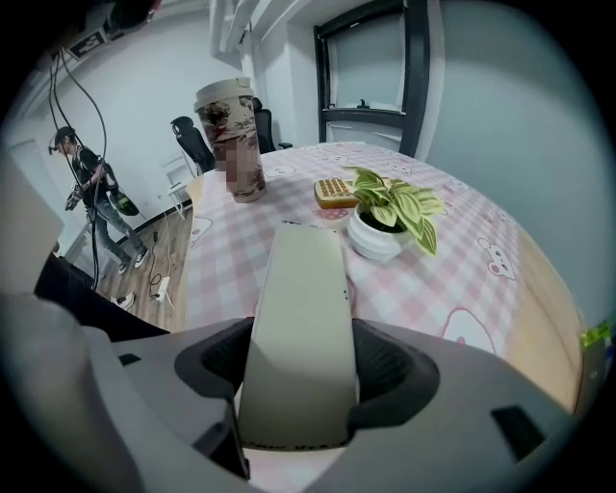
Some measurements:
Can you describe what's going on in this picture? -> A gripper is holding a long, pale box-like object over a round-edged table. Behind it are a patterned tumbler, a leafy plant in a white pot and a small waffle-patterned item. In the background, a person in a cap stands on a wooden floor near some hanging cables, and there are dark office chairs by the table.
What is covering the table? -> A pink and white checked tablecloth
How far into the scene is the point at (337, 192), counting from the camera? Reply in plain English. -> It's about 0.210 metres away.
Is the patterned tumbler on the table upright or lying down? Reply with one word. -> Upright
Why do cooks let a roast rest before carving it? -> So it keeps more of its juices
